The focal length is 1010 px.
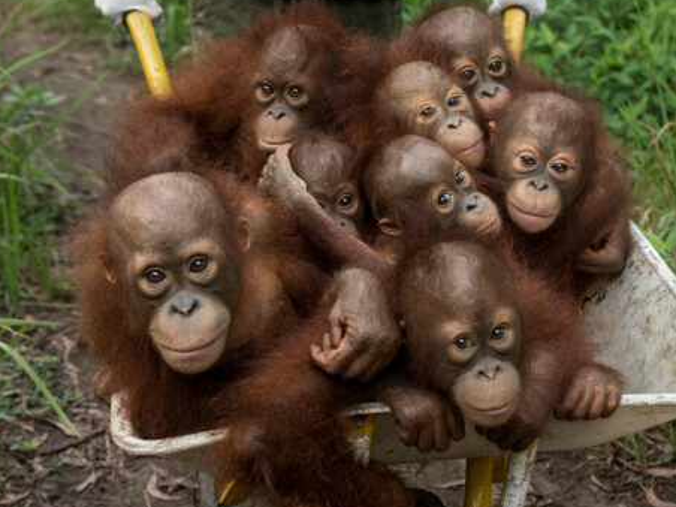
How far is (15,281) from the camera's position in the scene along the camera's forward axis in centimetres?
371

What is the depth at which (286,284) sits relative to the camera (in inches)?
83.1

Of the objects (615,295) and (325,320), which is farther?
(615,295)

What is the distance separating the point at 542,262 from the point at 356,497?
0.77 m

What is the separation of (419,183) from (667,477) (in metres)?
1.40

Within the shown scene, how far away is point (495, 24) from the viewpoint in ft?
8.86

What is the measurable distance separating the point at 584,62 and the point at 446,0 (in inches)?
55.8

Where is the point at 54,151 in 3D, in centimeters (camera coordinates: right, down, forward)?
(-130, -47, 474)

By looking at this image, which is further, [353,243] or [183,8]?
[183,8]

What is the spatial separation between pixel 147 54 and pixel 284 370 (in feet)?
3.56

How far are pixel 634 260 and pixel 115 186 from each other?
116 cm

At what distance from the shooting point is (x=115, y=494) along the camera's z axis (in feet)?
10.0

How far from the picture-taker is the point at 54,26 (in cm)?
653

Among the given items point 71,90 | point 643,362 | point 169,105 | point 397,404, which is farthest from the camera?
point 71,90

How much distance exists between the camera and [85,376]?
358cm

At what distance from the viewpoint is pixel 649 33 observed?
4.05 meters

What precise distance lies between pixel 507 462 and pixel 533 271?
0.41 meters

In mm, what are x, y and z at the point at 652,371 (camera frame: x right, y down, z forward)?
(666, 250, 2108)

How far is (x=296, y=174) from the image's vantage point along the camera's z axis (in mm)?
2362

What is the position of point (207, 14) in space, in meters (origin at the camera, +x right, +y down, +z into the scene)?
(-0.40, -0.74, 3.16)

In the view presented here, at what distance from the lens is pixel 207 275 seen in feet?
6.10

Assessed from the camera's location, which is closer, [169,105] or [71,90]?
[169,105]

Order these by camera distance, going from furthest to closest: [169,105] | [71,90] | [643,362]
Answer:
1. [71,90]
2. [169,105]
3. [643,362]
